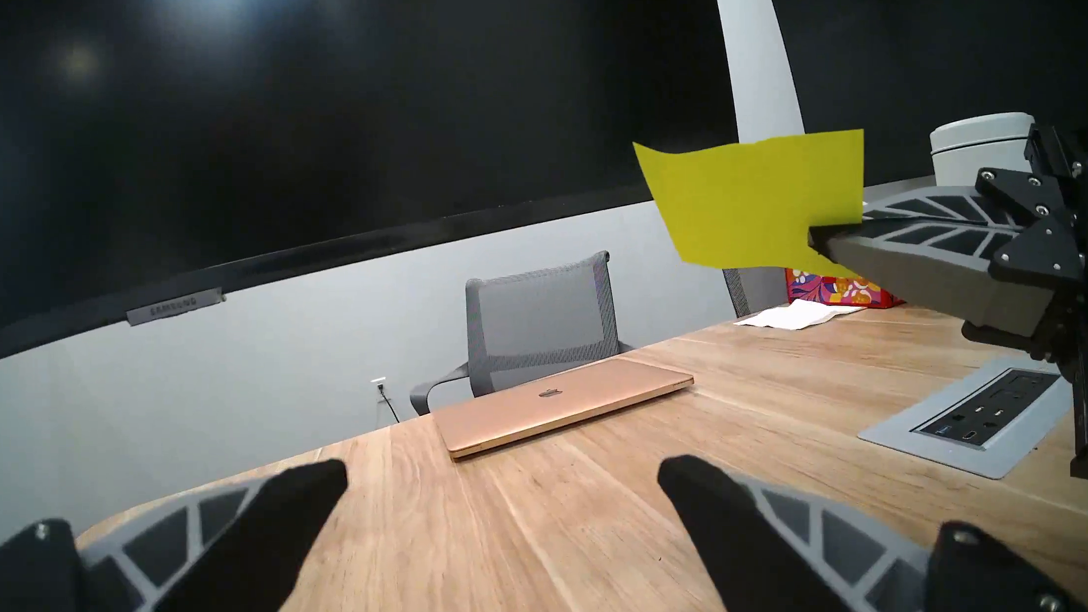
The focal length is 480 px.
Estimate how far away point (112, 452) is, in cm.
212.8
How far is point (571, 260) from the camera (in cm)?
267.1
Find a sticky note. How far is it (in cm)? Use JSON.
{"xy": [739, 202], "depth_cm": 16.7}
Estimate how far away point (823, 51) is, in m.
1.067
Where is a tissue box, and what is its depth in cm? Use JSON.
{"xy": [836, 291], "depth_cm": 81.3}
